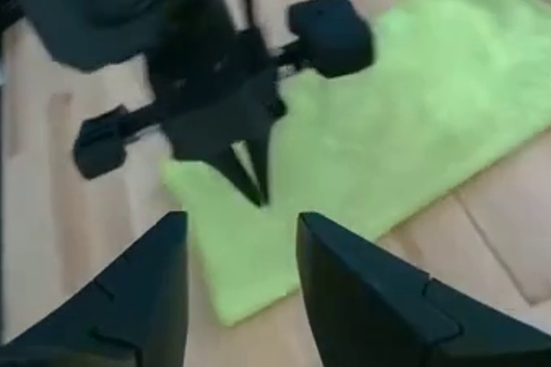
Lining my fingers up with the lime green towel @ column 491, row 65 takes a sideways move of 183 millimeters to the right.
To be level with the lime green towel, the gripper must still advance 259 millimeters.
